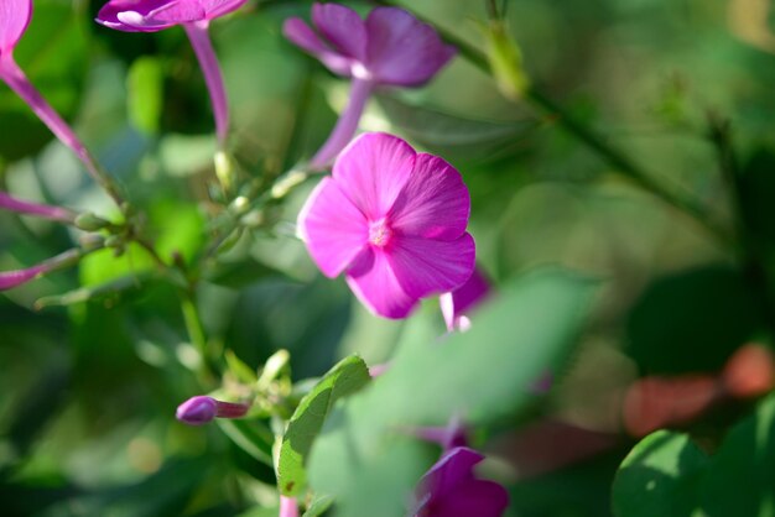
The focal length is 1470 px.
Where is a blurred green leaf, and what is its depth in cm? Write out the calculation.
Position in the image: (453, 128)
Edge pixels: (386, 115), (530, 134)
Size in pixels = sqrt((530 - 386)^2 + (134 - 115)^2) = 145 px
Actual size: about 2.4 cm
Distance from the camera = focal length * actual size / size in pixels = 1470 * 2.4 / 145 = 24.3 cm
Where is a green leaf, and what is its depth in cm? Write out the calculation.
Position in the image: (315, 421)
Edge pixels: (277, 484), (353, 355)
Size in pixels = sqrt((353 - 277)^2 + (484 - 355)^2) = 150 px
Actual size: about 1.9 cm
Distance from the camera = focal length * actual size / size in pixels = 1470 * 1.9 / 150 = 18.6 cm
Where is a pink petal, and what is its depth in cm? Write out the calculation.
Position in the image: (332, 228)
Edge pixels: (323, 178), (339, 272)
Size in pixels = sqrt((339 - 323)^2 + (272 - 178)^2) = 95 px
Actual size: about 1.3 cm
Distance from the camera = focal length * actual size / size in pixels = 1470 * 1.3 / 95 = 20.1 cm
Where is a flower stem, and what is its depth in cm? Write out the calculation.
Position in the image: (211, 76)
Edge pixels: (196, 21), (224, 146)
Size in pixels = sqrt((224 - 196)^2 + (146 - 21)^2) = 128 px
Actual size: about 2.0 cm
Distance from the camera = focal length * actual size / size in pixels = 1470 * 2.0 / 128 = 23.0 cm
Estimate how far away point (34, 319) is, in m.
0.28
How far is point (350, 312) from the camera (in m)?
0.26
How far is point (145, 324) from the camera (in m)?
0.26
